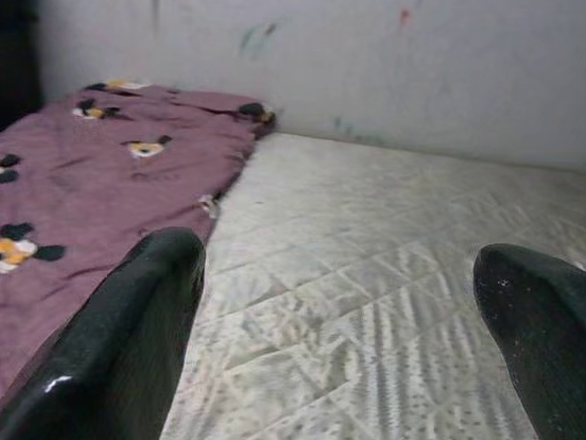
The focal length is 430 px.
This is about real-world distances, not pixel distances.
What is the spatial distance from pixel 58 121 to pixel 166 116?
271 millimetres

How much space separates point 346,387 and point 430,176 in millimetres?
787

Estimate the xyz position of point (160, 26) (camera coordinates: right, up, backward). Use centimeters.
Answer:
(-39.1, 57.4, -130.6)

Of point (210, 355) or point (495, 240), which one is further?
point (495, 240)

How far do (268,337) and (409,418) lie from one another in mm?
214

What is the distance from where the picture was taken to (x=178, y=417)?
1.610ft

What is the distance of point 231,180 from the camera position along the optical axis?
102.4cm

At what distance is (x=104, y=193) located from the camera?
0.89m

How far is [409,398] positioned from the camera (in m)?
0.54

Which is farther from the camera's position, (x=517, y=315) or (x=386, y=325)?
(x=386, y=325)

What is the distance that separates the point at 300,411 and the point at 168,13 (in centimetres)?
119.9

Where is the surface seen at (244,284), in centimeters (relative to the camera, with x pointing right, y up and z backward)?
(-7.9, -10.5, -70.9)

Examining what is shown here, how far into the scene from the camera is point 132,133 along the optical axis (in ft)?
3.77

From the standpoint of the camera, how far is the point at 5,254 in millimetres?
700

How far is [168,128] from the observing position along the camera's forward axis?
1.19 metres

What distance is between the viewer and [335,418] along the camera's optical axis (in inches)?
19.89

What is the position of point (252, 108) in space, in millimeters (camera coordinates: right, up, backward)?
(-119, 324, -1276)

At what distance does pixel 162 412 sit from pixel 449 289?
73.0cm

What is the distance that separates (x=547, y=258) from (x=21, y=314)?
0.67 meters

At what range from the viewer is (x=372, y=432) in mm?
491

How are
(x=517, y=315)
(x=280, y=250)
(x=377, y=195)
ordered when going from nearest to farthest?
(x=517, y=315) → (x=280, y=250) → (x=377, y=195)

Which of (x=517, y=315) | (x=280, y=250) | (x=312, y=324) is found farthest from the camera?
(x=280, y=250)

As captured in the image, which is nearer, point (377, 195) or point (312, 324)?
point (312, 324)
